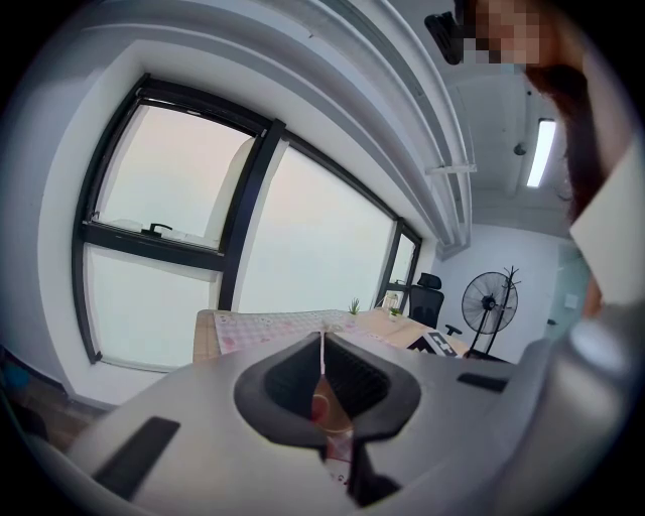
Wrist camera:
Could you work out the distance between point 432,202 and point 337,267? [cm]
138.7 cm
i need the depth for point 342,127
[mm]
703 mm
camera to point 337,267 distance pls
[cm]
133.6 cm
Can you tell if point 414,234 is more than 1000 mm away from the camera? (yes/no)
yes
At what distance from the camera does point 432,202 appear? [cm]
148.6 cm
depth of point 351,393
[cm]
7.3 cm
